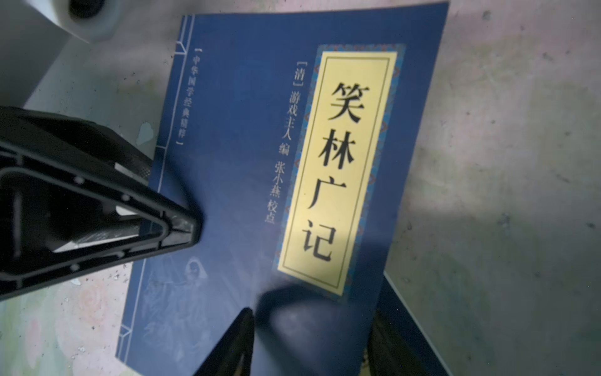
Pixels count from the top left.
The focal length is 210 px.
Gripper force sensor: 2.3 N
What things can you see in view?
I can see a blue book with Chinese writing, part of another dark item beneath it, black gripper parts, and a pale, marked surface.
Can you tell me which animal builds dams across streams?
Beavers build dams across streams.
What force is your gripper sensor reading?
My gripper force sensor reads 2.3 N.
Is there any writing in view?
Yes, there is.
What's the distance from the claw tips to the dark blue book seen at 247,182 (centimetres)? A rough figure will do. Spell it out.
six centimetres
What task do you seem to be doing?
I seem to be picking up or handling a book with my gripper.
